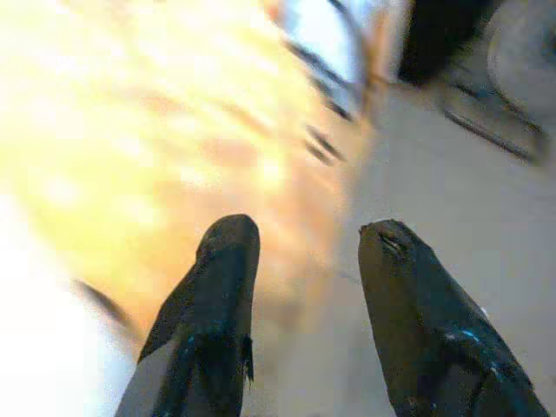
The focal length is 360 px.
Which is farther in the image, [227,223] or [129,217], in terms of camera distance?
[129,217]

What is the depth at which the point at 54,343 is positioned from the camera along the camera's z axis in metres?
0.12

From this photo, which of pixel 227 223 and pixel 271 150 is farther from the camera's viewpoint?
pixel 271 150

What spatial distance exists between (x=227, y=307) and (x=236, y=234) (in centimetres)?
2.5

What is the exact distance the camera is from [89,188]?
0.13 metres

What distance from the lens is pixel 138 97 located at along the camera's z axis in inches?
6.13

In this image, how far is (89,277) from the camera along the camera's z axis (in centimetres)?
12.5

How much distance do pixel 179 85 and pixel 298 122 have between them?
0.248 ft

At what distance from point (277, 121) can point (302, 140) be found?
0.90 inches

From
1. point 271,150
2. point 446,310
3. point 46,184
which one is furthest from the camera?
point 271,150

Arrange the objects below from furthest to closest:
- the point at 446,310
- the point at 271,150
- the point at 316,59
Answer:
1. the point at 316,59
2. the point at 271,150
3. the point at 446,310

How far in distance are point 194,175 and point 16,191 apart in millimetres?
66

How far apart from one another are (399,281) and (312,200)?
0.491 feet

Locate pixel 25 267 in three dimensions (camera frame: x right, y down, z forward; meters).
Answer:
(-0.089, 0.019, 0.122)

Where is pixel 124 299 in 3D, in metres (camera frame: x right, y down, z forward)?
(-0.057, 0.032, 0.127)

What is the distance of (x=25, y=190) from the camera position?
13.0 centimetres

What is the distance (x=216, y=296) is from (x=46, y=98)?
124mm

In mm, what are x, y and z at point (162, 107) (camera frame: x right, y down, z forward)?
(-55, -47, 160)

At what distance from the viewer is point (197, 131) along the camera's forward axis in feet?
0.54

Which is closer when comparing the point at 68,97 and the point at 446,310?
the point at 446,310

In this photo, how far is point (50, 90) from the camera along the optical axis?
0.14 metres

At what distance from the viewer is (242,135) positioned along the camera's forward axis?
181mm

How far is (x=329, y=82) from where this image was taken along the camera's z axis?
0.875ft
